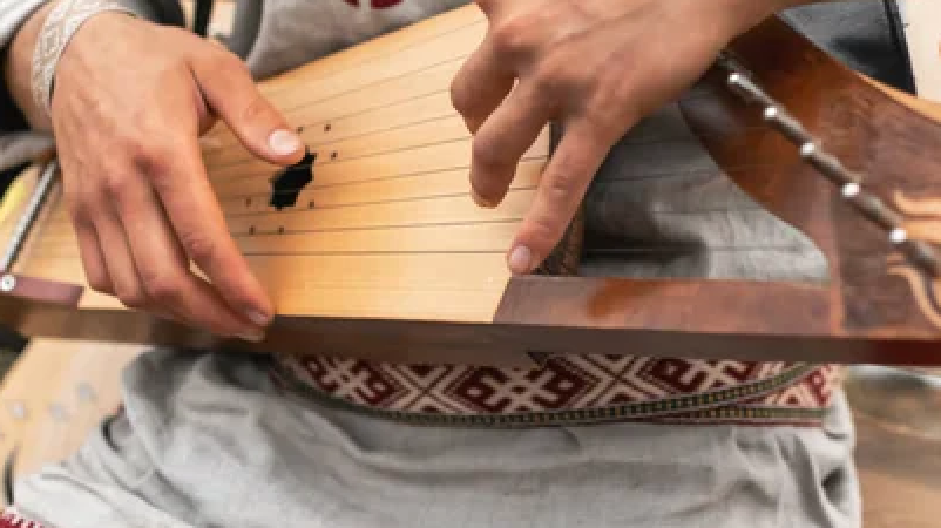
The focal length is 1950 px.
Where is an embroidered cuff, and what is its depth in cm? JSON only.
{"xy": [62, 38], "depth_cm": 120.0}
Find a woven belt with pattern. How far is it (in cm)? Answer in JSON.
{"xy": [571, 390], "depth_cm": 110.6}
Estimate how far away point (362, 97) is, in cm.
112.5
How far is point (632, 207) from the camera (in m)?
1.053
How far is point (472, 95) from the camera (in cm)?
93.2
